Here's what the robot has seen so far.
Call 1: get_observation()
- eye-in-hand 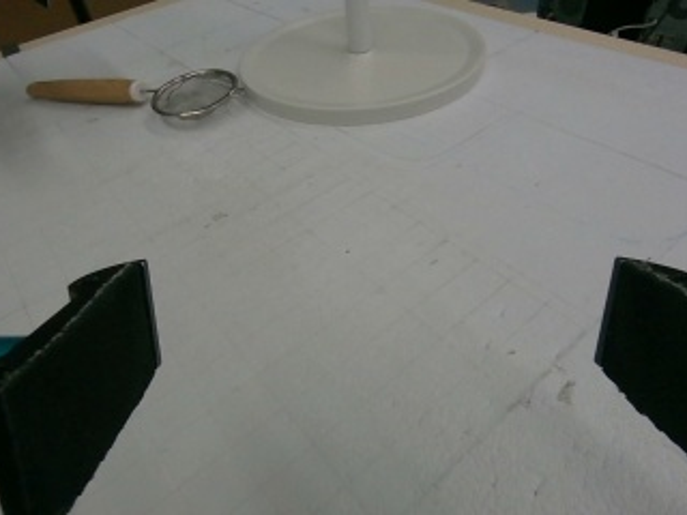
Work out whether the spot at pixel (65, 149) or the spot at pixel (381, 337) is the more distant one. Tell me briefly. The spot at pixel (65, 149) sits farther back.
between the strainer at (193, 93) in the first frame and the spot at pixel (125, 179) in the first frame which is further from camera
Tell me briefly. Probably the strainer at (193, 93) in the first frame.
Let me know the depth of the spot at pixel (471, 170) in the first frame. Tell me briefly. 28.5 cm from the camera.
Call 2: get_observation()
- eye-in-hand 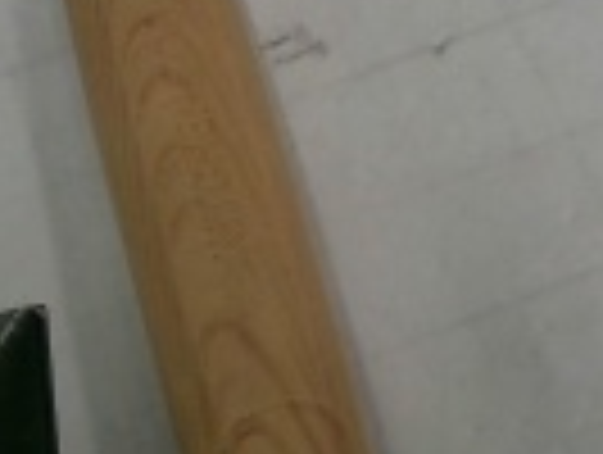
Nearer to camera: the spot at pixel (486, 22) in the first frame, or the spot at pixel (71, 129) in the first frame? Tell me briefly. Closer: the spot at pixel (71, 129) in the first frame
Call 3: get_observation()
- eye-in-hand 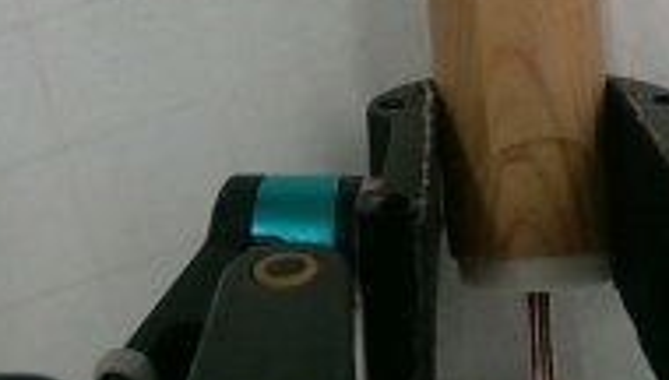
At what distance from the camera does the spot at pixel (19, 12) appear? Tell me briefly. Close to 12.0 cm.
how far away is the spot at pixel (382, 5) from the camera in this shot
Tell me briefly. Around 11.1 cm.
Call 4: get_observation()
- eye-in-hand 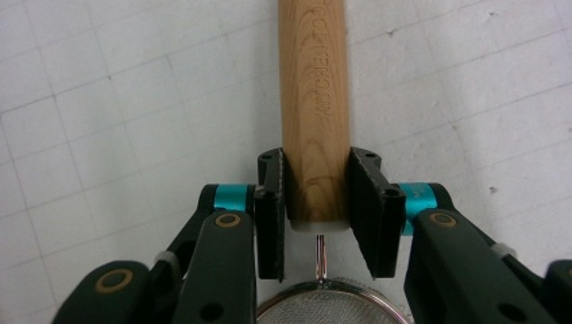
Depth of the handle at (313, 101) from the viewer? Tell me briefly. Close to 8.4 cm.
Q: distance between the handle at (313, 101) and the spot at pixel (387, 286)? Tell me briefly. I get 6.7 cm.
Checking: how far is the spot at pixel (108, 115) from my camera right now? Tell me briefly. 11.2 cm.
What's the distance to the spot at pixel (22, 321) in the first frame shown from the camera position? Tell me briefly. 22.8 cm from the camera.
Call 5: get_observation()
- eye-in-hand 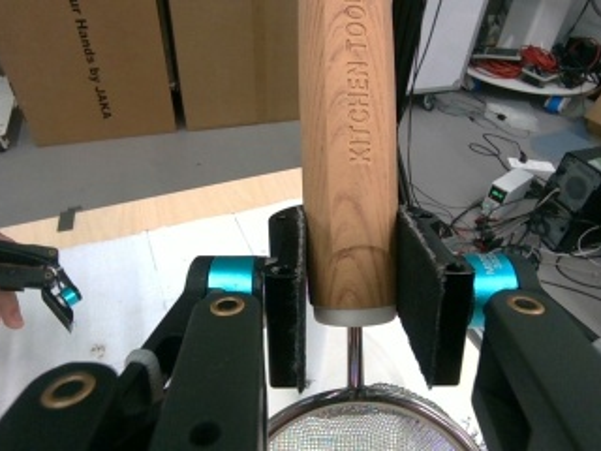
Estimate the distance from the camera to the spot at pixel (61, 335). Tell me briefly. It's about 46.0 cm away.
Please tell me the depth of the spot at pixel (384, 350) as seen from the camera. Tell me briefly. I'd estimate 45.2 cm.
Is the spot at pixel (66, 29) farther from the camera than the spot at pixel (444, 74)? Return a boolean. false
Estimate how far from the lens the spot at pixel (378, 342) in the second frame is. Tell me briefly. Close to 13.2 cm.
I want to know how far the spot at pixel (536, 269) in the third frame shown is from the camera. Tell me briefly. I'd estimate 8.2 cm.
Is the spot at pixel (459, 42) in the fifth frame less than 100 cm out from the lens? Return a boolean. false
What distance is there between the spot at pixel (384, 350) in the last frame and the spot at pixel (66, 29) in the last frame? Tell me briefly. Just about 173.7 cm.
